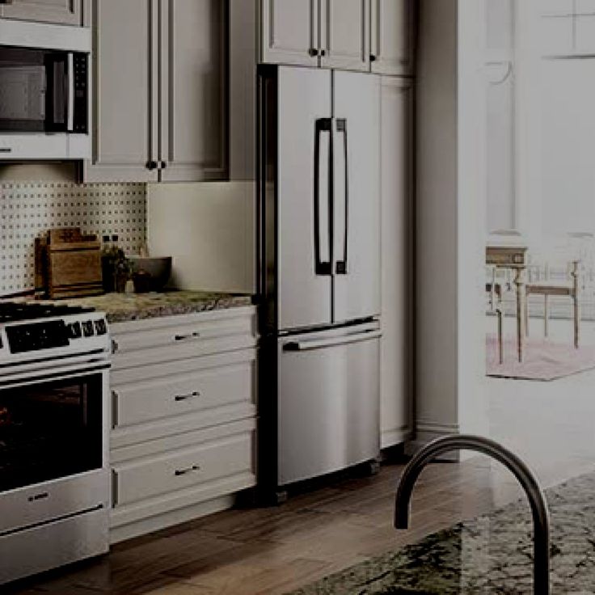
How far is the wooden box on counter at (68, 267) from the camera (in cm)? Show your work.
Opposite edges: (69, 227), (69, 298)
Real size: about 27.5 cm
Size in the image = 298 - 227 = 71 px
Focal length: about 1910 px
Distance = focal length * real size / size in the image = 1910 * 27.5 / 71 = 739.8 cm
